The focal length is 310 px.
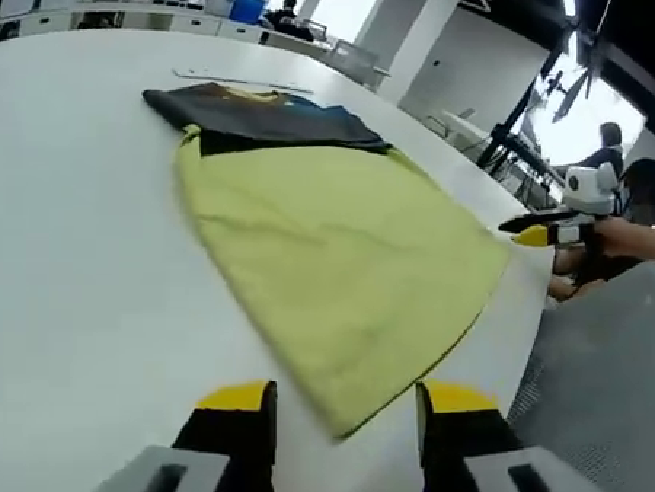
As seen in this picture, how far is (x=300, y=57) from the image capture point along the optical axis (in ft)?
3.293

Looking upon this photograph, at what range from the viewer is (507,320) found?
0.246 m

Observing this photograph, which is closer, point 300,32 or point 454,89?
point 300,32

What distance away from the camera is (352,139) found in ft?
1.325

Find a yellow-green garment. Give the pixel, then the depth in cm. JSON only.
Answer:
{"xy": [338, 255], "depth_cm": 21.2}

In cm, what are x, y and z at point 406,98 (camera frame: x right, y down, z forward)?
(132.1, -252.8, 467.9)

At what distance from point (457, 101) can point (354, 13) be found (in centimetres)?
241.2

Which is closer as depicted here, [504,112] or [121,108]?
[121,108]

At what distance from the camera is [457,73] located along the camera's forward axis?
4.066 meters

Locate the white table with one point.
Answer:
[22,277]

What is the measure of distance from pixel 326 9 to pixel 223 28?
4.006 m

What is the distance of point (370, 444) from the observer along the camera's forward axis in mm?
120

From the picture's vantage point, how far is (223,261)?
16.7 centimetres

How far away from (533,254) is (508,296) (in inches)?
8.61

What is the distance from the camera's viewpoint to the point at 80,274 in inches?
4.67

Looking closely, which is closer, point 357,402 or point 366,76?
point 357,402

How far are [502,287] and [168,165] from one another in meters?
0.343

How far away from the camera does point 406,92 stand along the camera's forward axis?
4584mm

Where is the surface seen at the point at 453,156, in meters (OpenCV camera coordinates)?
(0.312, -0.226, 0.699)
